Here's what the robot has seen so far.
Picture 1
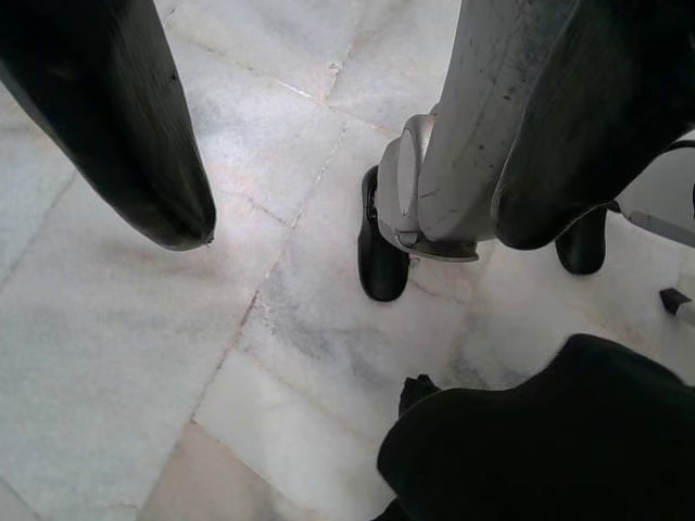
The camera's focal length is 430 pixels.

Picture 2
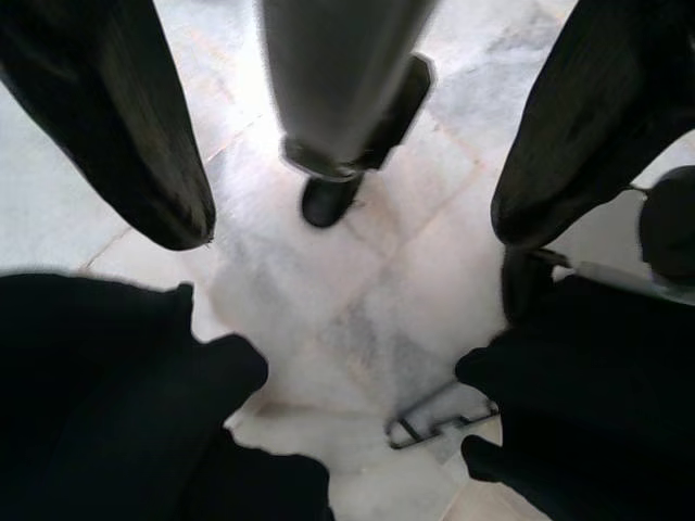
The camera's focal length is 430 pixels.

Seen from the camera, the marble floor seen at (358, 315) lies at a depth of 602 mm.
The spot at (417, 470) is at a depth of 595 mm.
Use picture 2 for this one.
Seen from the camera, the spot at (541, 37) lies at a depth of 629 mm.
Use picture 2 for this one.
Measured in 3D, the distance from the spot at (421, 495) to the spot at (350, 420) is 146 mm.
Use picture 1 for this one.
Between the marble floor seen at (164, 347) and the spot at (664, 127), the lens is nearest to the spot at (664, 127).
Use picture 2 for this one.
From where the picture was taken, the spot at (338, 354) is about 598 mm away.
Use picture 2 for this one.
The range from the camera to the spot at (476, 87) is 619 mm.
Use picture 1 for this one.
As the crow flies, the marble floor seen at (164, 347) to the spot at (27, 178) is 317 mm.
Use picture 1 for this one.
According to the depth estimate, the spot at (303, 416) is 572 mm from the camera.
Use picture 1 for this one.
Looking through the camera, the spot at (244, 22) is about 640 mm away.
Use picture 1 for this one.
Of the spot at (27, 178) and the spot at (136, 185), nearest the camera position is the spot at (136, 185).
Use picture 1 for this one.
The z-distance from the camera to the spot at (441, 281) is 601 mm.
